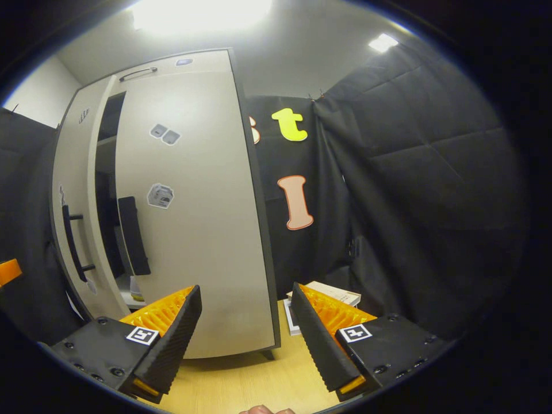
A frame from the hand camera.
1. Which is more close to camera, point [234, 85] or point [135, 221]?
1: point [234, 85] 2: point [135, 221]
2
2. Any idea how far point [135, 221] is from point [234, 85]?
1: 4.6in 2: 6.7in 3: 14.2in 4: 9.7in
3
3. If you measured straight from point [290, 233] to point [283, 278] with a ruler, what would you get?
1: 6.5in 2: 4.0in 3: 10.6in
3
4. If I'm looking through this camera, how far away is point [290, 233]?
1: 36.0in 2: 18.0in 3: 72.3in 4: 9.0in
1
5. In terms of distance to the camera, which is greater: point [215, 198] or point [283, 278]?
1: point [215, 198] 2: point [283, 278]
2
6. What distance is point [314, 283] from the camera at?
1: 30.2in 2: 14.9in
1
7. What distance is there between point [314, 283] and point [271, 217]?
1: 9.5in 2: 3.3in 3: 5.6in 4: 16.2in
4
